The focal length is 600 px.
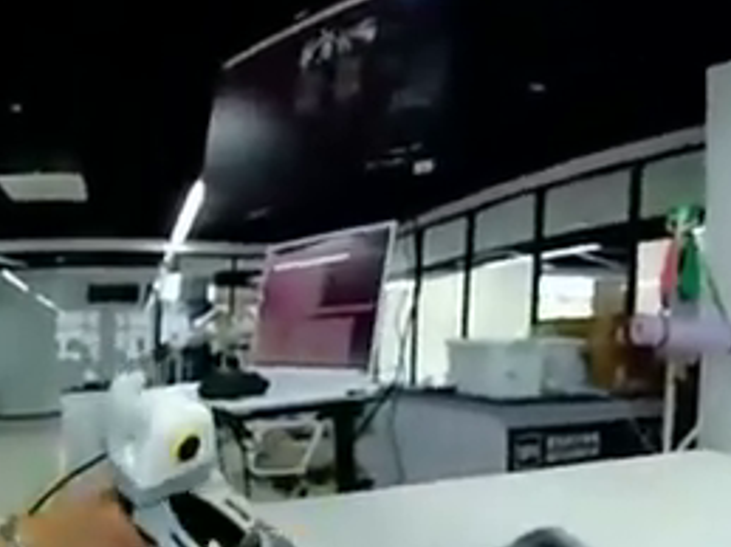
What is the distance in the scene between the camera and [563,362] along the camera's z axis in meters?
2.672

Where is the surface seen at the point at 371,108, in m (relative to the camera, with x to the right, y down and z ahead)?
(-0.007, -0.242, 0.868)

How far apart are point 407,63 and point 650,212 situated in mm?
3470

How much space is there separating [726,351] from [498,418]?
1.010 meters

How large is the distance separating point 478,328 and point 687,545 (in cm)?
498.7

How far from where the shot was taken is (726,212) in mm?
2517

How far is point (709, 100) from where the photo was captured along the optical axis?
269.1 cm

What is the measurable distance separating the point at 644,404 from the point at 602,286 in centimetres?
175.6

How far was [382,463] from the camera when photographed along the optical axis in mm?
2980

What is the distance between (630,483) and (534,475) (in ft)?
0.483

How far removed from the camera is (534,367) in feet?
7.899

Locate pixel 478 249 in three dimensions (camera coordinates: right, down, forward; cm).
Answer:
(103.8, -22.1, 552.0)

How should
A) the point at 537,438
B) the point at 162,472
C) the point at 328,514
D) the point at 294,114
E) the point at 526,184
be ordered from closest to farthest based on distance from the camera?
the point at 162,472
the point at 328,514
the point at 294,114
the point at 537,438
the point at 526,184

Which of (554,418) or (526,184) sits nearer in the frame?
(554,418)

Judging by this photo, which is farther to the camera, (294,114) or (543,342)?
(543,342)

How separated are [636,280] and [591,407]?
1.751 metres

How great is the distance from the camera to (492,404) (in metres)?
2.284

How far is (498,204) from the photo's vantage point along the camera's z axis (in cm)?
534.2

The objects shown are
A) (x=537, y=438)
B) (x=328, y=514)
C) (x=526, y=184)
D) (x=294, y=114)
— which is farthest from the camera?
(x=526, y=184)

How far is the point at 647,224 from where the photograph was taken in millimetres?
3766

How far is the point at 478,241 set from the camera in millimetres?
5541

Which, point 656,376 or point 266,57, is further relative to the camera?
point 656,376

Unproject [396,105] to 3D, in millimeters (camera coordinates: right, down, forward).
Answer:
(29, -238, 836)
